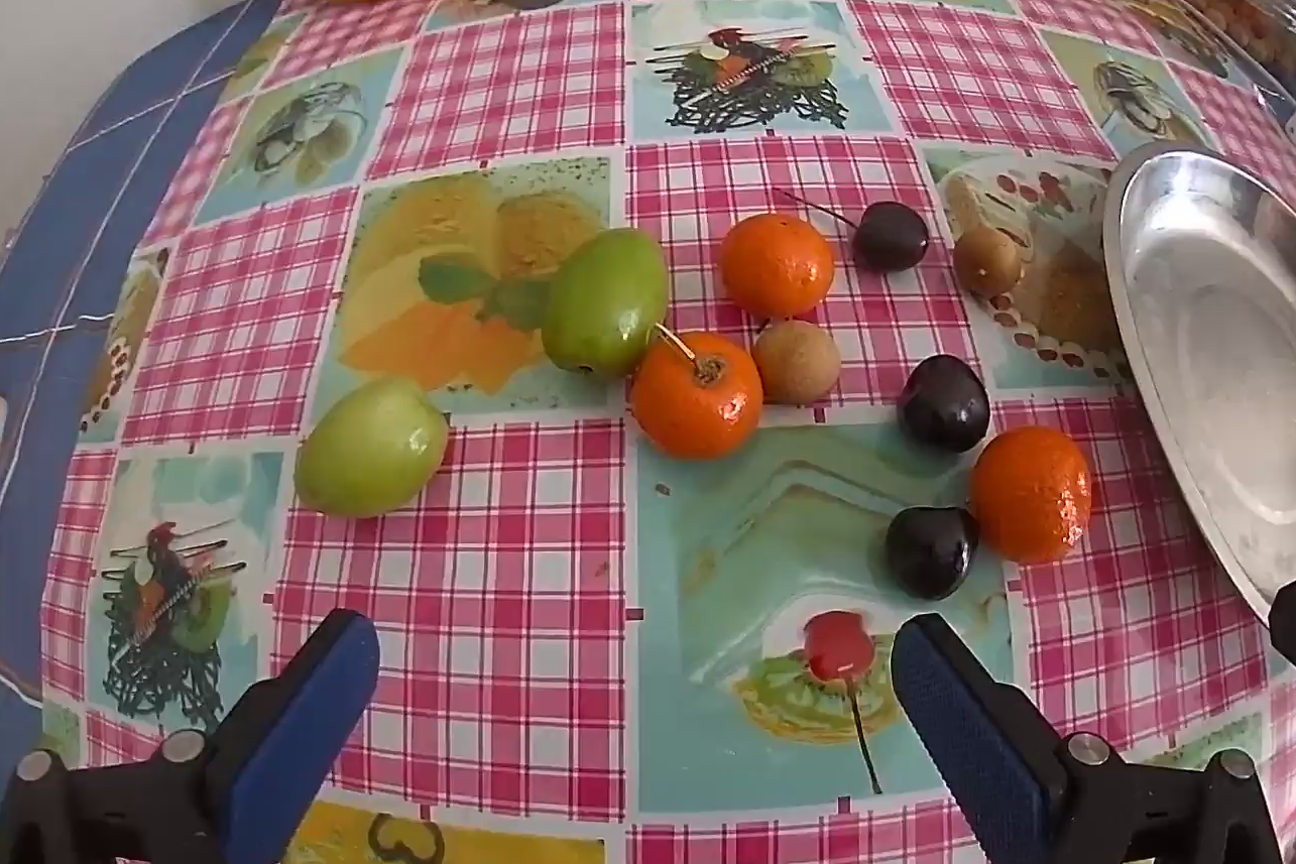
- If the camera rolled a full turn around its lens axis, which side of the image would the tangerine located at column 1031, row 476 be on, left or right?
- right
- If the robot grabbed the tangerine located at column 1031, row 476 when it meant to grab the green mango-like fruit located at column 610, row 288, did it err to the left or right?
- right
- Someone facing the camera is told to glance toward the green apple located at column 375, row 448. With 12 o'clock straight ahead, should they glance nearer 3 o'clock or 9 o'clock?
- 3 o'clock
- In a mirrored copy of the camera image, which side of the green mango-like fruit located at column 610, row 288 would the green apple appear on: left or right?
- right
